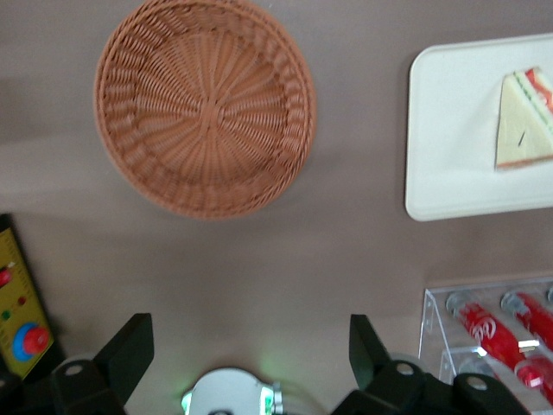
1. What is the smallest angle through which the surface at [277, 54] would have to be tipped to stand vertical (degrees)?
Around 28°
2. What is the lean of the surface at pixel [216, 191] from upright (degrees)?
Around 48°
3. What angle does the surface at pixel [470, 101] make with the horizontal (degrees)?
Around 0°
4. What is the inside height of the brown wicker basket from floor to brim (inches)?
Around 2 inches
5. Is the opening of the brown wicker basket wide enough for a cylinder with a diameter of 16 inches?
No
